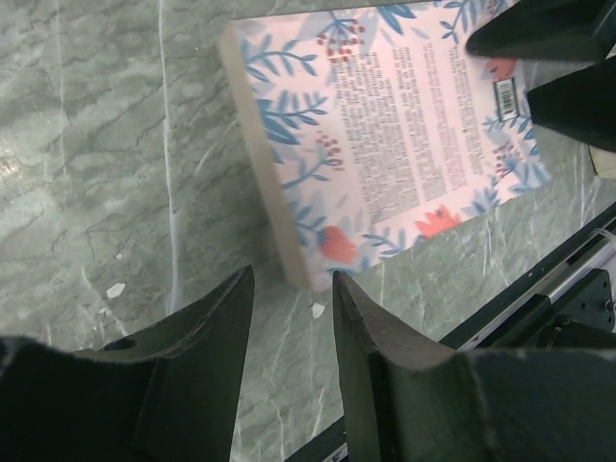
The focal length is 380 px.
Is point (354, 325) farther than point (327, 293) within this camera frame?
No

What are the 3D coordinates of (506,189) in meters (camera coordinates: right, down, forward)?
(0.132, -0.029, 0.247)

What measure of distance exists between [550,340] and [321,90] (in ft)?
0.93

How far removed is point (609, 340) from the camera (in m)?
0.29

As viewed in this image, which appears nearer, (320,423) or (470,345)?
(320,423)

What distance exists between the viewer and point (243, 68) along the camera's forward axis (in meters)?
0.17

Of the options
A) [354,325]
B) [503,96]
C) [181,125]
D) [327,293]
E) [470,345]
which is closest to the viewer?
[354,325]

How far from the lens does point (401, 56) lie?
204 millimetres

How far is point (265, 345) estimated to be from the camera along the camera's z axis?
0.673 ft

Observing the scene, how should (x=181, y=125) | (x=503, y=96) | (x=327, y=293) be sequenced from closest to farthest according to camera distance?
(x=181, y=125) → (x=327, y=293) → (x=503, y=96)

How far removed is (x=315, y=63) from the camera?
179 millimetres

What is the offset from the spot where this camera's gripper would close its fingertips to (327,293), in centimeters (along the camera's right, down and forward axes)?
(1.8, 1.7, 7.2)

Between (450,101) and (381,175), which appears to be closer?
(381,175)

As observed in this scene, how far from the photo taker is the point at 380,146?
0.20 m

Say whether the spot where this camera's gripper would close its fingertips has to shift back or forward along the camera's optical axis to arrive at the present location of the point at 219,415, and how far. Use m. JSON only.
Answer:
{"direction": "back", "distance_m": 0.055}

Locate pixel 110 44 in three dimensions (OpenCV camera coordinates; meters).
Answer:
(-0.083, -0.080, 0.158)

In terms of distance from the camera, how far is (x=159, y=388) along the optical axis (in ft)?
0.18

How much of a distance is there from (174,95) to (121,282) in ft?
0.29

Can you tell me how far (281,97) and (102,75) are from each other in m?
0.08

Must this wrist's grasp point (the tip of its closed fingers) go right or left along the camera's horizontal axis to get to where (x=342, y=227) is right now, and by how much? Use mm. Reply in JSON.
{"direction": "right", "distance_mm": 24}

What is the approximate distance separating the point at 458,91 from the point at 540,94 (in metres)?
0.08

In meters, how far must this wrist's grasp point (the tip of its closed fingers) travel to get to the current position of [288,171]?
0.05

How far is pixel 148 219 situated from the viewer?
0.563 ft

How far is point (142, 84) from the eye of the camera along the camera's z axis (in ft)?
0.54

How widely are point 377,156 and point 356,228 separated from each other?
4.0 cm

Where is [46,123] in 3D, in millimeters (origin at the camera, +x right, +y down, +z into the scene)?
(-105, -44, 150)

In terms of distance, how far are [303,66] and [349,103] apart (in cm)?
2.9
